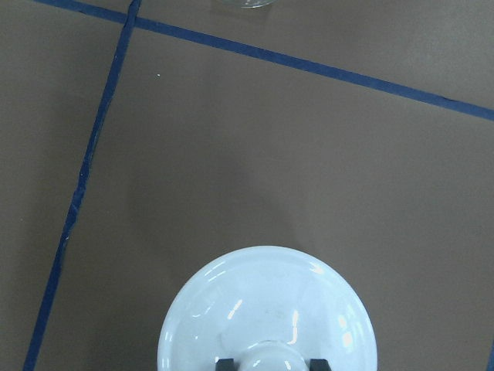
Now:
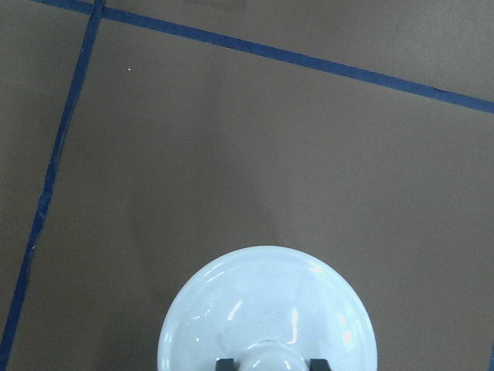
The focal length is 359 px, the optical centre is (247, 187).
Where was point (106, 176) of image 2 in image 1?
[136, 173]
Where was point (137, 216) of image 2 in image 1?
[163, 210]
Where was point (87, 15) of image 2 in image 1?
[121, 24]
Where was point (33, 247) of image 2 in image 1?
[67, 238]
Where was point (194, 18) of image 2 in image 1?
[219, 29]
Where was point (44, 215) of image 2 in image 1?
[77, 208]
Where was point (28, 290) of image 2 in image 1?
[62, 277]
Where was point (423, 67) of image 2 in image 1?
[432, 77]
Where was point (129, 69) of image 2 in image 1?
[158, 74]
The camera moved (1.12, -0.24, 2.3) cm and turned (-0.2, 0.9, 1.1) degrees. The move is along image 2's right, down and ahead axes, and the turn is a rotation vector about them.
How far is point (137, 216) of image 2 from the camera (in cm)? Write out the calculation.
Same point in image 1: (163, 210)
Lens distortion: small
With the camera's turn undone = (163, 210) rotated by (0.2, -0.9, -1.1) degrees = (157, 210)
Parallax in x = 157 - 137 = 20 px
Pixels from centre = 157 - 247 = -90 px
Depth = (focal length * move right - pixels from centre * move ahead) / parallax = (359 * 1.12 - (-90) * 2.3) / 20 = (402.08 - (-207)) / 20 = 609.08 / 20 = 30.5 cm
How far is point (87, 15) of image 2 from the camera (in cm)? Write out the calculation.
Same point in image 1: (121, 24)
Lens distortion: small
With the camera's turn undone = (121, 24) rotated by (0.2, -0.9, -1.1) degrees = (111, 24)
Parallax in x = 111 - 87 = 24 px
Pixels from centre = 111 - 247 = -136 px
Depth = (focal length * move right - pixels from centre * move ahead) / parallax = (359 * 1.12 - (-136) * 2.3) / 24 = (402.08 - (-312.8)) / 24 = 714.88 / 24 = 29.8 cm
